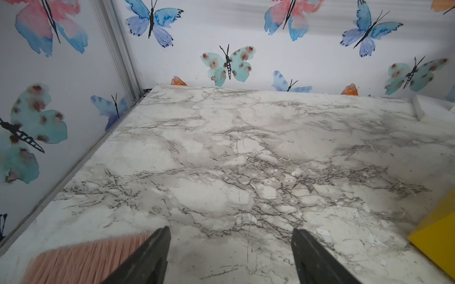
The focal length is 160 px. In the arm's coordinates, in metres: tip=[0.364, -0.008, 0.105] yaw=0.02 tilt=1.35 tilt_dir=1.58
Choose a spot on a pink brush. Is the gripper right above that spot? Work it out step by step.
Pink brush: at (86, 258)
Where the gripper would land: (225, 280)
Offset right in the picture ≈ -0.144 m
Offset up in the picture ≈ 0.015 m
Picture right, in the arm's axes = (cos(yaw), sin(yaw)) = (cos(0.02), sin(0.02)) = (1.000, 0.020)
Picture up, in the arm's axes = (-sin(yaw), cos(yaw)) = (-0.020, 1.000)
Move = offset right * picture right + offset up * picture up = -0.144 * (1.000, 0.020) + 0.015 * (-0.020, 1.000) = (-0.144, 0.012) m
New position = tip + move = (0.364, -0.008) + (-0.144, 0.012) = (0.220, 0.004) m
Distance to move = sqrt((-0.144)^2 + 0.012^2) = 0.144 m
Lined up (within 0.02 m)? 0.144 >= 0.02, so no
